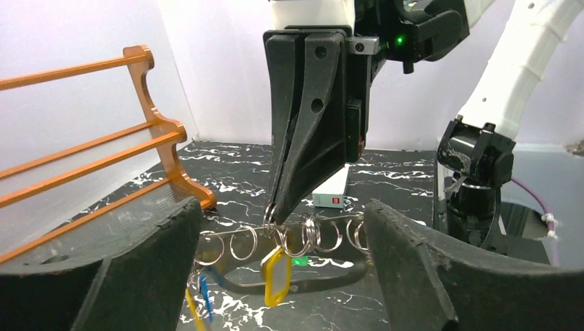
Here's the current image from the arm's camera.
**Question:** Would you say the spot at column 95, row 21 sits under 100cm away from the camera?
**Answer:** yes

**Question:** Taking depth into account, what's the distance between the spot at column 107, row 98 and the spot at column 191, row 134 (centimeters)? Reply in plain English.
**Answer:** The estimated distance from the spot at column 191, row 134 to the spot at column 107, row 98 is 29.7cm.

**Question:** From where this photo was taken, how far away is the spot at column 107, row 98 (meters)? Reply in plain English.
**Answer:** The distance between the lens and the spot at column 107, row 98 is 0.718m.

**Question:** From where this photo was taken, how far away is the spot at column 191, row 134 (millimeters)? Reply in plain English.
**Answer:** From the lens, the spot at column 191, row 134 is about 983mm away.

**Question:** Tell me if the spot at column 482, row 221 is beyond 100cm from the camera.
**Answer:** no

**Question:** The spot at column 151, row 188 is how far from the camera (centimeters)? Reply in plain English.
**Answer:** The z-distance from the camera to the spot at column 151, row 188 is 66.0cm.

